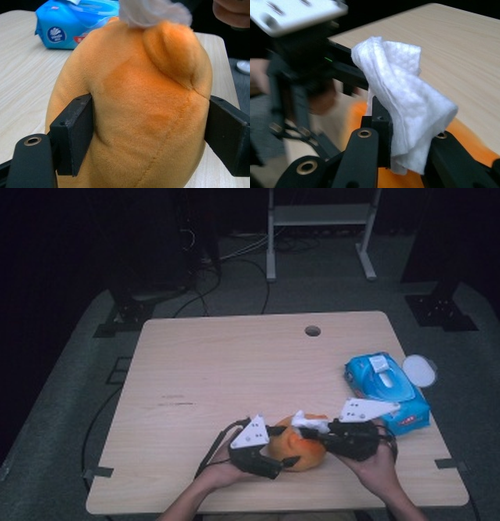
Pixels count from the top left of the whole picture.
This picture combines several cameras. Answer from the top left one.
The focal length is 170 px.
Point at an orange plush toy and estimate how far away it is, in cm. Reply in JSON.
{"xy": [138, 102], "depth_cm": 7.5}
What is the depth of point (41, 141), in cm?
6.3
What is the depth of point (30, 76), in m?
0.26
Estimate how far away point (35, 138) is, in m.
0.07
